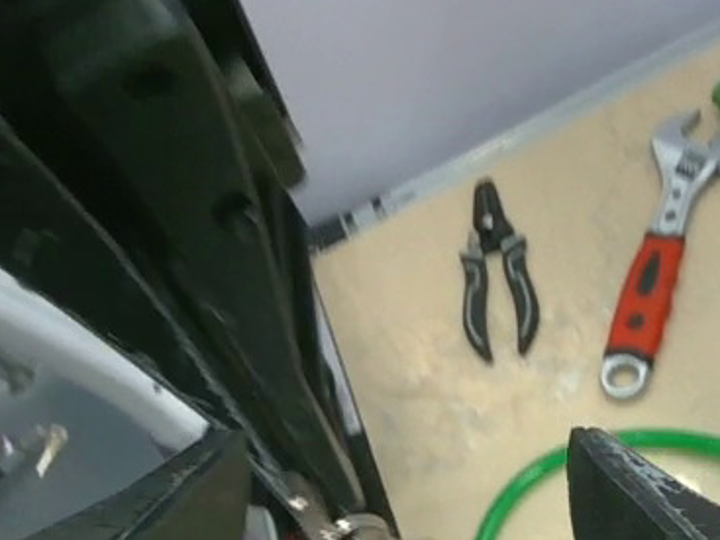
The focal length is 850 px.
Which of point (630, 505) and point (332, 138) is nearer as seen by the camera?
point (630, 505)

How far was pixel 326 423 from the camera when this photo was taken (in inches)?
7.46

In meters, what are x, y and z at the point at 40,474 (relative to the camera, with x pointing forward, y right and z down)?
(0.734, -0.271, 0.174)

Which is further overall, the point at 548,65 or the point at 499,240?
the point at 548,65

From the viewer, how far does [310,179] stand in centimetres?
79.5

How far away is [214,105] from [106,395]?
37.4 cm

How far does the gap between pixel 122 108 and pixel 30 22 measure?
0.060ft

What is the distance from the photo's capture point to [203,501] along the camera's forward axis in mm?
115

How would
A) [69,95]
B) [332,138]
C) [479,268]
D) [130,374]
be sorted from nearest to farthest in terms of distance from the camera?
[69,95] < [130,374] < [479,268] < [332,138]

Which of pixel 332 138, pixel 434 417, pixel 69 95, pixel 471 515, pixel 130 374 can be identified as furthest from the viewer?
pixel 332 138

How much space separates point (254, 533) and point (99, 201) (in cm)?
49.5

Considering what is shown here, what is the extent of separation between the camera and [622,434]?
53.8cm

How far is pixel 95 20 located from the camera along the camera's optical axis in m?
0.136

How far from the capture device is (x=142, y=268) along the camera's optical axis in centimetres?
16.5

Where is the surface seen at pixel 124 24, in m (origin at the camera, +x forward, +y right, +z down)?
(0.135, -0.036, -0.038)

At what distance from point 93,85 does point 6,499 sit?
0.689 metres

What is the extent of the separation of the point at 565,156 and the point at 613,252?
11.3 centimetres

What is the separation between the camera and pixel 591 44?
769 millimetres

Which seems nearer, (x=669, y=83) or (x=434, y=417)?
(x=434, y=417)

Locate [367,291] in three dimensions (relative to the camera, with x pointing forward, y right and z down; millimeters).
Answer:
(715, 8, 19)

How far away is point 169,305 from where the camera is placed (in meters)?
0.170

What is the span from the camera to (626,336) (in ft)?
1.862
